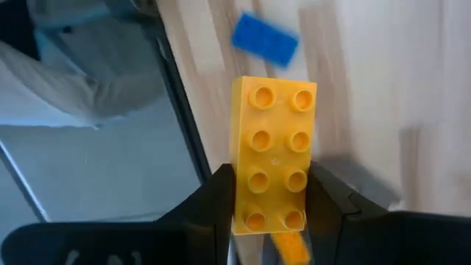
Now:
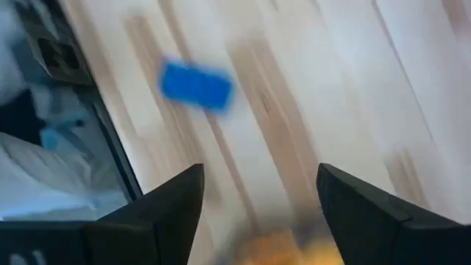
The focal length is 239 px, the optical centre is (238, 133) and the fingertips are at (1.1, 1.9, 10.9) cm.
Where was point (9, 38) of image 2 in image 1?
out of view
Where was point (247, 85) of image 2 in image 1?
[308, 49]
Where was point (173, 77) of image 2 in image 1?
[245, 29]
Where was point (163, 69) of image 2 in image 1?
[237, 19]
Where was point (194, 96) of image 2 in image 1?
[260, 49]
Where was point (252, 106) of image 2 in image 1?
[308, 66]
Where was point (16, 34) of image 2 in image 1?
out of view
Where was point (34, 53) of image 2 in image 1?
out of view
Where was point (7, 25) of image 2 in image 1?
out of view
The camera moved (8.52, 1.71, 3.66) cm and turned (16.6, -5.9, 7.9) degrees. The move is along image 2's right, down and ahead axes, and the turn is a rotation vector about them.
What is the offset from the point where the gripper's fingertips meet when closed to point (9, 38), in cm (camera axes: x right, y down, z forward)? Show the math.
Match in image 1: out of view, so can't triangulate
Estimated depth ≈ 19.9 cm
Right of the camera ≈ -19.2 cm
Down from the camera ≈ -8.0 cm
From the fingertips = (right, down, depth) - fingertips = (-19.2, -8.0, 19.9) - (1.1, 1.9, 10.9) = (-20.3, -9.9, 9.0) cm
If I closed now, would that point be between the fingertips? no
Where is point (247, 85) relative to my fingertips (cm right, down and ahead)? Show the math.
Match in image 1: (308, 49)
Lens distortion: small
Corrected for the turn = (308, 49) rotated by (-16.6, 5.9, -7.9) degrees = (323, 110)
Shift in x = 323 - 247 = 76 px
Pixels from centre = 323 - 238 = 85 px
Depth = (focal length * move right - pixels from centre * move ahead) / shift = (239 * 8.52 - 85 * 3.66) / 76 = (2036.28 - 311.1) / 76 = 1725.18 / 76 = 22.7 cm
Right of the camera = (x - centre x) * depth / focal length = (247 - 238) * 22.7 / 239 = 0.9 cm
Down from the camera = (y - centre y) * depth / focal length = (85 - 133) * 22.7 / 239 = -4.6 cm
From the fingertips = (right, down, depth) - fingertips = (0.9, -4.6, 22.7) - (1.1, 1.9, 10.9) = (-0.2, -6.5, 11.8) cm
If I closed now, would that point be between the fingertips? no
